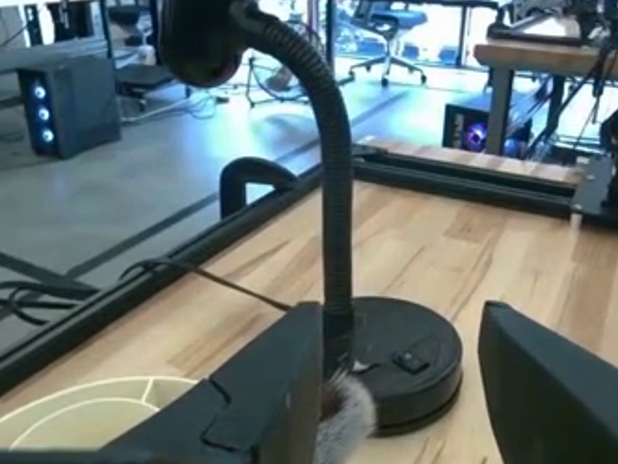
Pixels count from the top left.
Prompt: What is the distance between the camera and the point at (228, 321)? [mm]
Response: approximately 506 mm

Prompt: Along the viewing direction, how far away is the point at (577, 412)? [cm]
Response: approximately 7 cm

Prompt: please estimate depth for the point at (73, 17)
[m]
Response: approximately 3.80 m

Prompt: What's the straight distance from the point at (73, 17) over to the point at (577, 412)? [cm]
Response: approximately 423 cm

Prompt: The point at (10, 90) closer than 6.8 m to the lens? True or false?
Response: true

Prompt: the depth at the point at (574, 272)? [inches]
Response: approximately 22 in

